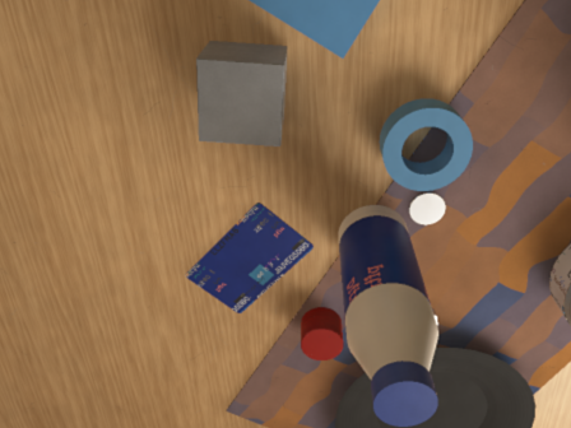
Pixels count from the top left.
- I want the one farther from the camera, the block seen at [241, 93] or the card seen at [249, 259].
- The card.
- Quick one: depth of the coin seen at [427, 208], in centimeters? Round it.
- 37 cm.
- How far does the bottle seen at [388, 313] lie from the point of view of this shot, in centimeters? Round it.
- 28 cm.
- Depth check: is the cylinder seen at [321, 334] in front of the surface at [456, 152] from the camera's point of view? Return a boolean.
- False
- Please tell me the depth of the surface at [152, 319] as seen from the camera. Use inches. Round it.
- 17 in.
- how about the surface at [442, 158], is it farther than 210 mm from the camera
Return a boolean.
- True
